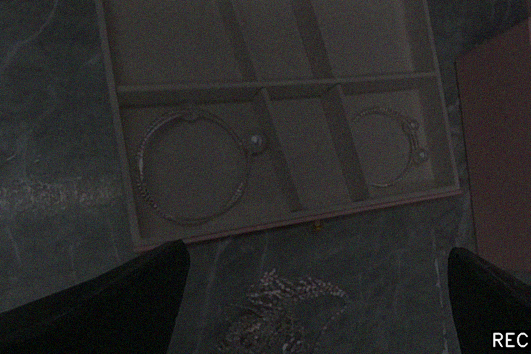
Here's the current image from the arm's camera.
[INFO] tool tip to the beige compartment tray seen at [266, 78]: 190 millimetres
